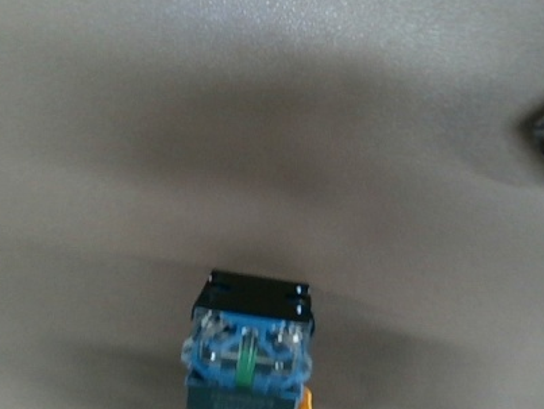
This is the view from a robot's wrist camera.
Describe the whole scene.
A mostly bare greyish surface fills the view, with soft shadows across it. Near the bottom is a small black and see-through blue part with a green piece in the middle and a bit of orange beside it. A blurry dark object is cut off at the right edge.
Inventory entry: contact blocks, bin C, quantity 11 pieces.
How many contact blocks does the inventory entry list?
The entry lists 11 pieces.
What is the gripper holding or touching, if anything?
No gripper fingers can be clearly made out, so I can't tell whether anything is being held.
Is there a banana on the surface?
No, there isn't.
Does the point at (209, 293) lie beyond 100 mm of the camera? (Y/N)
Y
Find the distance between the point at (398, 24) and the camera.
145 mm
